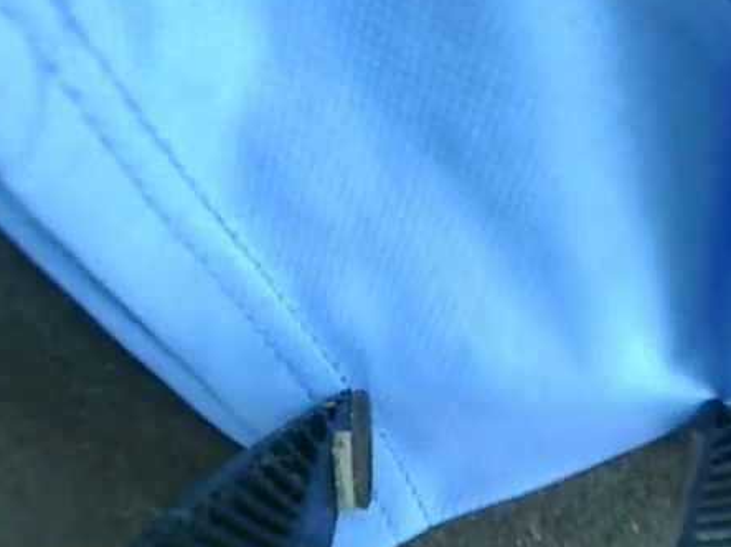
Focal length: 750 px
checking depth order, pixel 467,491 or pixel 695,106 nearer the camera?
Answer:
pixel 695,106
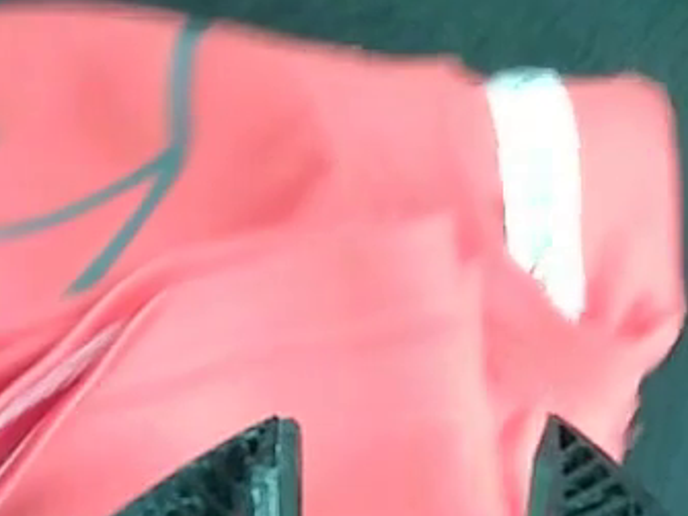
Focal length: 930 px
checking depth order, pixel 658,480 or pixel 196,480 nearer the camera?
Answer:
pixel 196,480
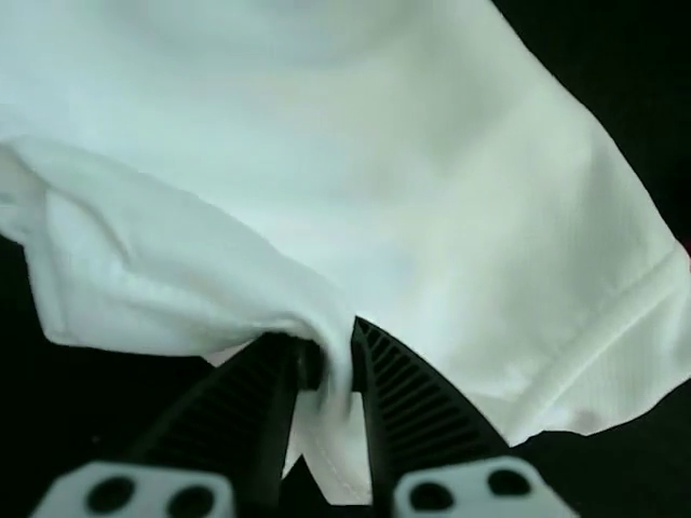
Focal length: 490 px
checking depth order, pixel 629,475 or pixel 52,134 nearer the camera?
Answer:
pixel 52,134
